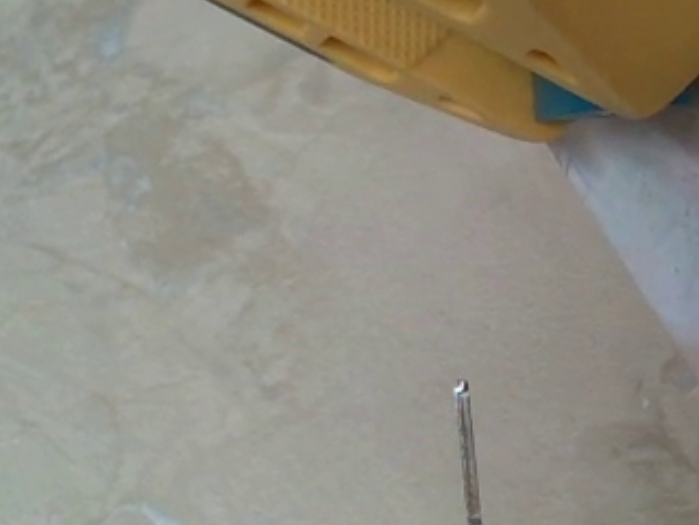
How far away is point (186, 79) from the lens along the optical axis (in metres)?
0.29

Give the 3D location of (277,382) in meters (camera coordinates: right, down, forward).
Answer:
(-0.018, 0.031, 0.227)

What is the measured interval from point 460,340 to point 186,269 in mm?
85

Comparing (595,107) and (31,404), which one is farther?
(31,404)

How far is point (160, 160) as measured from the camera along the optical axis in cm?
27.8

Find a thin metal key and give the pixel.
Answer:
[471,471]

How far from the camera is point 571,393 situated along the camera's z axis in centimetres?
20.2

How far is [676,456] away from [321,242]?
0.11 metres

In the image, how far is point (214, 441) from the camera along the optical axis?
0.22m

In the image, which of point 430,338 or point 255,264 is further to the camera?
point 255,264

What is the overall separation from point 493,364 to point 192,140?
0.12 m

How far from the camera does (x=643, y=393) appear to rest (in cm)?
19.6

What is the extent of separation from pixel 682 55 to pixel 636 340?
0.13m

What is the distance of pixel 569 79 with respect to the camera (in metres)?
0.08

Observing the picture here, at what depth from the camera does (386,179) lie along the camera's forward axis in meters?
0.25

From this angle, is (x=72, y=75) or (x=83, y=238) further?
(x=72, y=75)

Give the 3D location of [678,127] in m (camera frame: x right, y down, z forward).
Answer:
(0.040, -0.017, 0.101)

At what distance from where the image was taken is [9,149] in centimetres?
30.0
